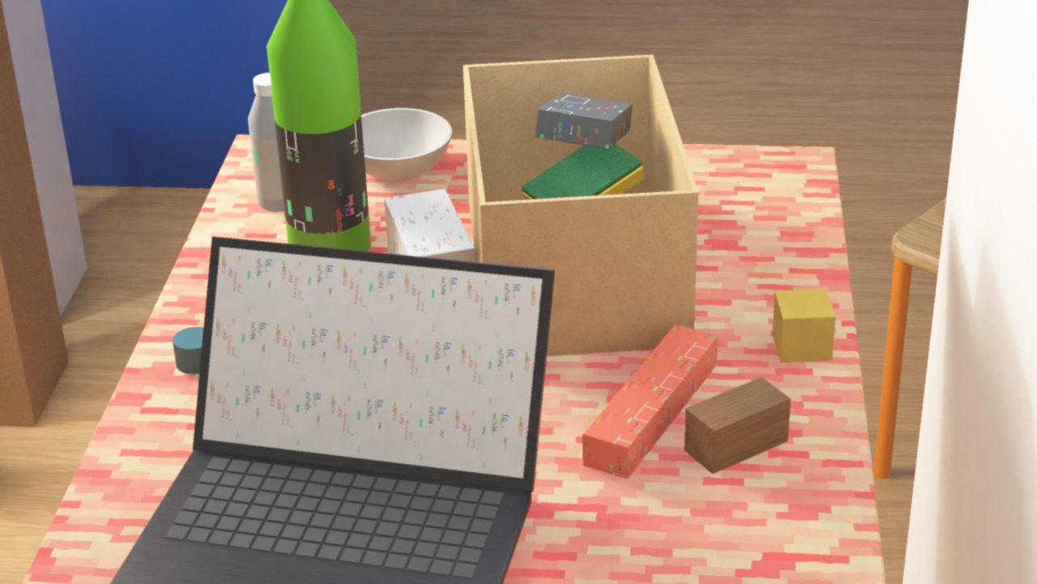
<question>Depth check: which is nearer the camera, point (619, 82) or the box at (650, 401)?</question>
<answer>The box at (650, 401), it seems.</answer>
<question>I want to know how far the box at (650, 401) is from the block at (736, 425). Report lengths in metres.</question>
<answer>Looks like 0.1 m.</answer>
<question>What distance separates the cube at (804, 325) from the camera? Report lengths in metres.</question>
<answer>I'd estimate 1.7 m.</answer>
<question>Check: point (300, 246) nearer than 0.8 m to camera? Answer yes or no.</question>
<answer>no</answer>
<question>Distance from camera to the cap at (188, 349): does it exceed 3 m? Answer yes or no.</question>
<answer>no</answer>
<question>I'd like to know the distance between the cube at (804, 325) and the cap at (188, 349). Report lengths in metres.</question>
<answer>Roughly 0.6 m in a straight line.</answer>
<question>I want to know how far the block at (736, 425) is from the camera. Report lengths in metres.</question>
<answer>The camera is 1.6 m from the block at (736, 425).</answer>
